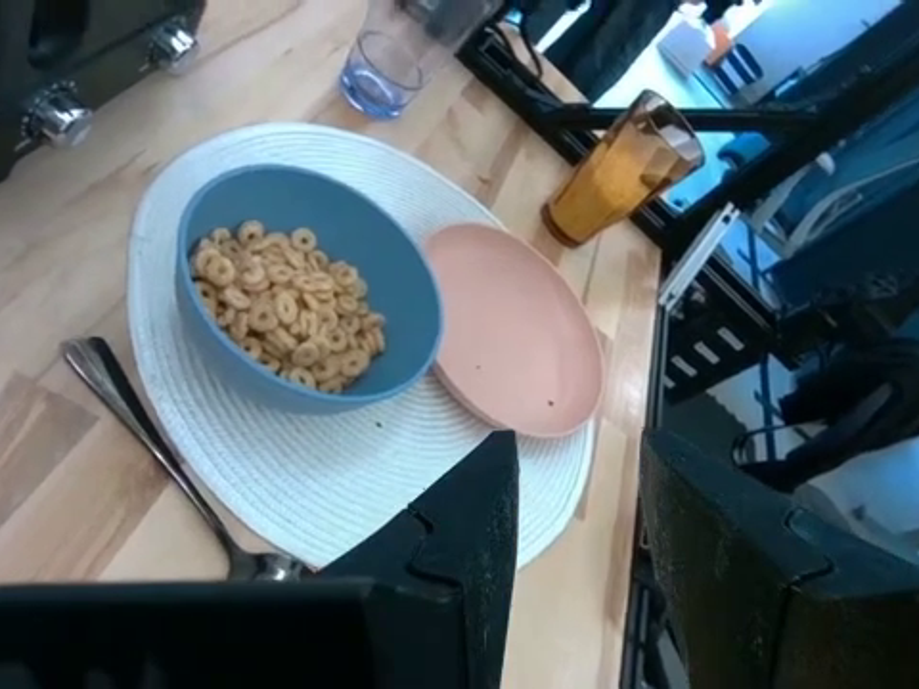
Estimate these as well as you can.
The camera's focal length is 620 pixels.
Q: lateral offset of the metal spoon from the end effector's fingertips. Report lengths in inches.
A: 9.1 left
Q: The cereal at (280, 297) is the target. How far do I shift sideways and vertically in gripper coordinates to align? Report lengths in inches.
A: 5.8 left; 1.4 down
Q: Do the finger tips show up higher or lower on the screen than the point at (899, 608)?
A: higher
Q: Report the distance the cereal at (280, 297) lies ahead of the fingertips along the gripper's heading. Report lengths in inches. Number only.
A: 9.4
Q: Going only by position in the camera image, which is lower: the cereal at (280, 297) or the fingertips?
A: the fingertips
